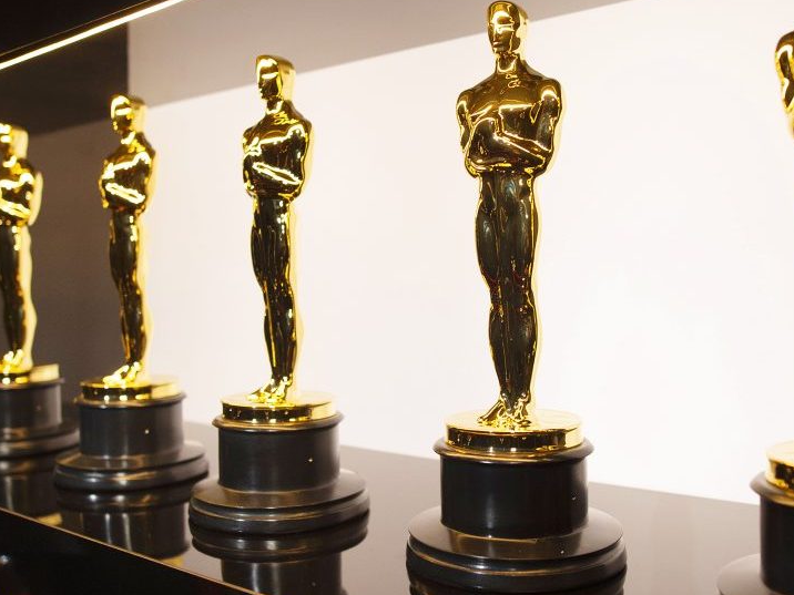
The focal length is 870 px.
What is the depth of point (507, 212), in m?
0.57
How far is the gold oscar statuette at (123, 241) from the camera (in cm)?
80.2
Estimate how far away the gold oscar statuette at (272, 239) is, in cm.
70.4
